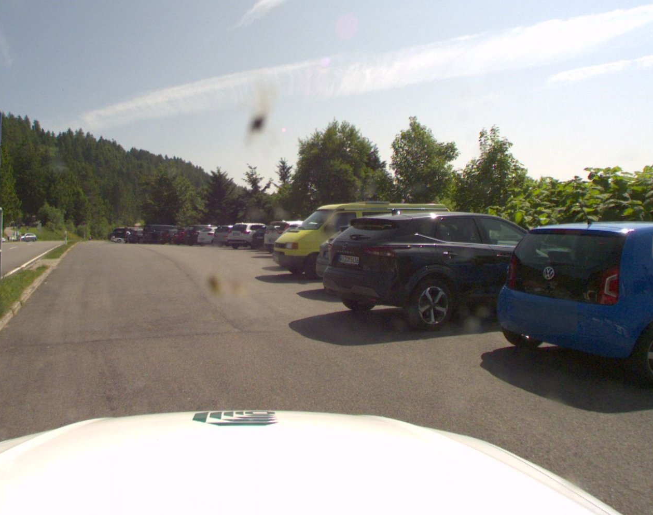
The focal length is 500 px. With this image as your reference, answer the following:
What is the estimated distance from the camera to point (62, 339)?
6237 mm

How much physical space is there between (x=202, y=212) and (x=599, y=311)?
1938 inches

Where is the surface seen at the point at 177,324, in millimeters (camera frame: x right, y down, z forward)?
(-2224, 972, 7152)

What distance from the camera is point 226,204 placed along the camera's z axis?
170 ft

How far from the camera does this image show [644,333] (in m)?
5.14

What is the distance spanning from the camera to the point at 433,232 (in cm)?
744

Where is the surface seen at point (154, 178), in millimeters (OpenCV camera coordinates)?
(-20836, -9309, 56921)

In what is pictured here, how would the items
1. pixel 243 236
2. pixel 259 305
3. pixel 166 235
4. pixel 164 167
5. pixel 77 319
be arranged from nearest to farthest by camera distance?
pixel 77 319
pixel 259 305
pixel 243 236
pixel 166 235
pixel 164 167

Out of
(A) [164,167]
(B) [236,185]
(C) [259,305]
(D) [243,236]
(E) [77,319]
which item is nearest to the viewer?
(E) [77,319]

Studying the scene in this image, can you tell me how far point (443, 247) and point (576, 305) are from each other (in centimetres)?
220

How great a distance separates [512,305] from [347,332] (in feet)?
6.69

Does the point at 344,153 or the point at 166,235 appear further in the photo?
the point at 166,235

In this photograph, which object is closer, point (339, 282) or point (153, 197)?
point (339, 282)

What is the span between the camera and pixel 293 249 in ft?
42.7

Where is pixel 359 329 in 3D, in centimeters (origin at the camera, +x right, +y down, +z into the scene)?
(36, 94, 713)

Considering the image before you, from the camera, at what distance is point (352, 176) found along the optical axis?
34201mm

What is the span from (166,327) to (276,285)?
4897mm

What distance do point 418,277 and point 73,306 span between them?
19.6 feet

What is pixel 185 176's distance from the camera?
194ft

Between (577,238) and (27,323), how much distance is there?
7.70 metres

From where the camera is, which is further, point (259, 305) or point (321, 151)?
point (321, 151)

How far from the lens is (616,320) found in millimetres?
5143

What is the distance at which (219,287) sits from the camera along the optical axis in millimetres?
11093
